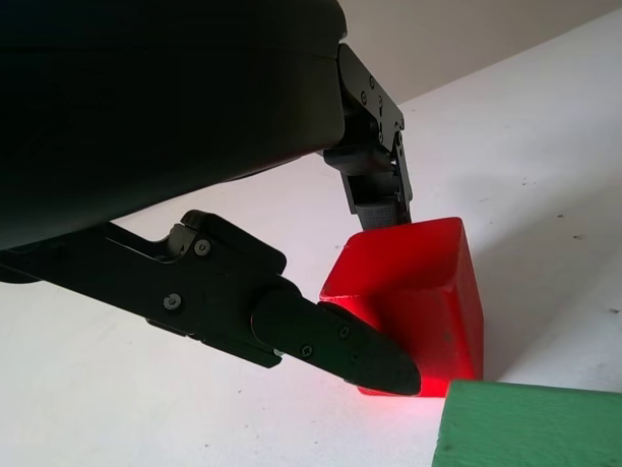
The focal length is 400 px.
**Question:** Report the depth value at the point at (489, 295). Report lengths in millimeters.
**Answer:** Estimated at 196 mm.

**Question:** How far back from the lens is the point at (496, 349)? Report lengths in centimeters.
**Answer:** It's roughly 16.9 cm from the lens.

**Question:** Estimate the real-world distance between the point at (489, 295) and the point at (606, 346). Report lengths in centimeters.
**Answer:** It comes to 5.3 cm.

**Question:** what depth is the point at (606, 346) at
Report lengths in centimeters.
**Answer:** Around 15.1 cm.

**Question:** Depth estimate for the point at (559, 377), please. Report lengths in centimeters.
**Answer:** 14.8 cm, roughly.

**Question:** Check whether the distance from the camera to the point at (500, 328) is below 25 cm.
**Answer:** yes

